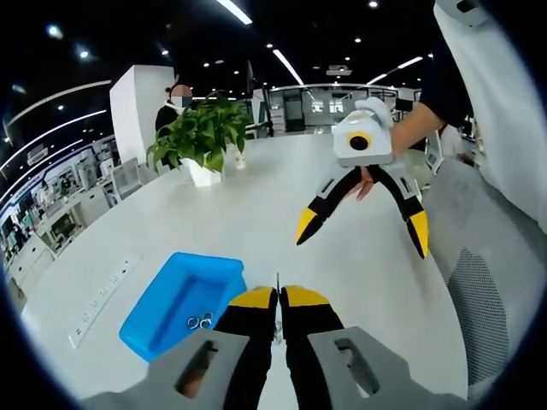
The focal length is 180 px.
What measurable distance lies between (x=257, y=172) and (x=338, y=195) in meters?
0.500

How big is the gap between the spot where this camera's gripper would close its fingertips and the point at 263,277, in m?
0.147

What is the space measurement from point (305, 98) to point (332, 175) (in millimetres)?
6140

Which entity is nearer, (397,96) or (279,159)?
(279,159)

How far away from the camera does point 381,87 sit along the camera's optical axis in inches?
165.44

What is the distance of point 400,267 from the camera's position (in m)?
0.217

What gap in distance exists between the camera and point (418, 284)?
18.0cm

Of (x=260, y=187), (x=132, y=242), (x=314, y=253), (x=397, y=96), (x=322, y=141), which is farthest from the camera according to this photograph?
(x=397, y=96)

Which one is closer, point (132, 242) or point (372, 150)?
point (372, 150)

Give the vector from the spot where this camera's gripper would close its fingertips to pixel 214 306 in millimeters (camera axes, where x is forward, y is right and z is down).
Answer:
(94, -88, 79)

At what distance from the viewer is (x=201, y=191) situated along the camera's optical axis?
0.604m

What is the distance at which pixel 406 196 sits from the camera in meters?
0.158

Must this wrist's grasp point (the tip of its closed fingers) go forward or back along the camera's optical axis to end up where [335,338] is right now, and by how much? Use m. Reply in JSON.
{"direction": "back", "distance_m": 0.064}

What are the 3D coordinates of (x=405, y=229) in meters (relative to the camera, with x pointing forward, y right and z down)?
(0.289, 0.254, 0.046)

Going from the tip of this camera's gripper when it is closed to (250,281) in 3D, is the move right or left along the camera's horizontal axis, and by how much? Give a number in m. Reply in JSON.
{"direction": "left", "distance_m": 0.042}

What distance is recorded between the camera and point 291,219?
1.244ft

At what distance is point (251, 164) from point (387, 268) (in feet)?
2.409

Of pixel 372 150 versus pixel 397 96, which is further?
pixel 397 96

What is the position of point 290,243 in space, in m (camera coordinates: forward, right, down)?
(0.313, 0.023, 0.067)

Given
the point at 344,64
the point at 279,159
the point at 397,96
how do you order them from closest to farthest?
the point at 279,159 → the point at 344,64 → the point at 397,96

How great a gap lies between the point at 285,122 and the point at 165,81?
4.202 m

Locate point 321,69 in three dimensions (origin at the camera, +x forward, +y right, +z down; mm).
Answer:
(4175, 1351, -4111)

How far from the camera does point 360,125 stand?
174 mm

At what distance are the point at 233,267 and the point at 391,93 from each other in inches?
260.84

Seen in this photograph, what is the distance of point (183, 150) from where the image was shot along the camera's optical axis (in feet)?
1.606

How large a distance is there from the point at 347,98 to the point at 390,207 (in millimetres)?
6129

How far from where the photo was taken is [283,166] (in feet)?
2.383
